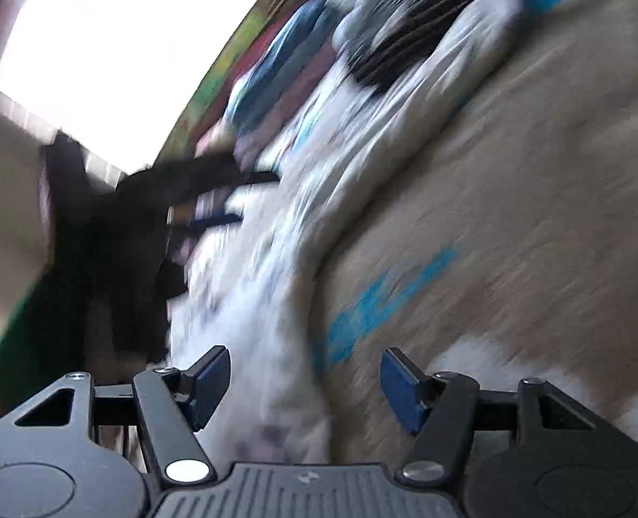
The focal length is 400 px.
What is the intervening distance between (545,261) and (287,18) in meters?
1.733

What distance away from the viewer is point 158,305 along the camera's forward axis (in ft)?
0.729

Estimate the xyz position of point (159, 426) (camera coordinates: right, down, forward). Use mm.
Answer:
(-30, 31, 66)

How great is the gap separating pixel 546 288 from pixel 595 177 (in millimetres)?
42

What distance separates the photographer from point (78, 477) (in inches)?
1.86

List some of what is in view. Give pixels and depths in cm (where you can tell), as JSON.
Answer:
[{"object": "pale garment", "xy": [289, 328], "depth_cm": 22.1}, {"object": "bright window", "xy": [122, 20]}]

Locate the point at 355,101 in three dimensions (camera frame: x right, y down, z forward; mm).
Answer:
(49, -207, 500)

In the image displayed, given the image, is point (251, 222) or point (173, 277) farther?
point (251, 222)

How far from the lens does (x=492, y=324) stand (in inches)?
4.78

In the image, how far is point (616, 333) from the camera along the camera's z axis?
0.080 m

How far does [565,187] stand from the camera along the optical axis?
11.8cm

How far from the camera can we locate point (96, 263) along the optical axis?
0.192 m

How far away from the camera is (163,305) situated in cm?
22.7

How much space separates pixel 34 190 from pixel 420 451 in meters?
2.512

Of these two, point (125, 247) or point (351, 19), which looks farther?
point (351, 19)

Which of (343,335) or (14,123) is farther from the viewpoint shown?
(14,123)

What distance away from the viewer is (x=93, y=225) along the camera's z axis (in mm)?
190

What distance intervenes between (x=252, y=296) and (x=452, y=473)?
0.287 meters
